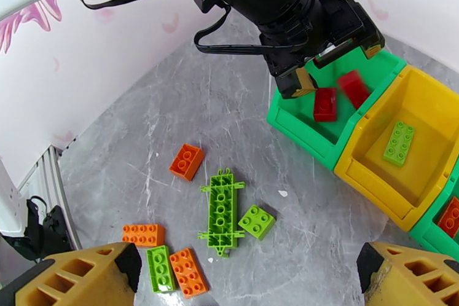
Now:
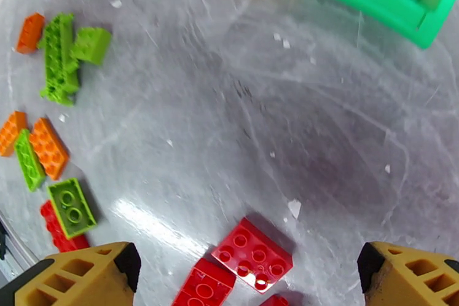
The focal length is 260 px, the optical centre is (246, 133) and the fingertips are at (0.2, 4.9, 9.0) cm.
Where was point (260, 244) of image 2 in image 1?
out of view
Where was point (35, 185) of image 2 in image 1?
[161, 291]
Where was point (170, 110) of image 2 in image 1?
[307, 295]
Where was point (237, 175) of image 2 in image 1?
out of view
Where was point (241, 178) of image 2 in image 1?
out of view
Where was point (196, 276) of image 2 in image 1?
out of view
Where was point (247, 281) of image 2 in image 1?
out of view
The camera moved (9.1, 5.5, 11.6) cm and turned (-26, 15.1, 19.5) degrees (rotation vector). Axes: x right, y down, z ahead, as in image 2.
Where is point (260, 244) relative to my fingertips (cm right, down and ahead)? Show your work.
Same point in image 1: out of view, so can't triangulate
Estimated depth ≈ 15.7 cm
Right of the camera ≈ 0.9 cm
Down from the camera ≈ 7.2 cm
Offset = (right, down, depth) − fingertips = (0.9, 7.2, 15.7) − (0.2, 4.9, 9.0) = (0.7, 2.3, 6.7) cm
Is that point where the fingertips would close? no
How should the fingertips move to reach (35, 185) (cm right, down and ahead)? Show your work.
Same point in image 1: (161, 291)
Lens distortion: too large to triangulate
Estimated depth ≈ 19.7 cm
Right of the camera ≈ -22.7 cm
Down from the camera ≈ 5.6 cm
Offset = (right, down, depth) − fingertips = (-22.7, 5.6, 19.7) − (0.2, 4.9, 9.0) = (-22.9, 0.7, 10.7) cm
Is that point where the fingertips would close? no
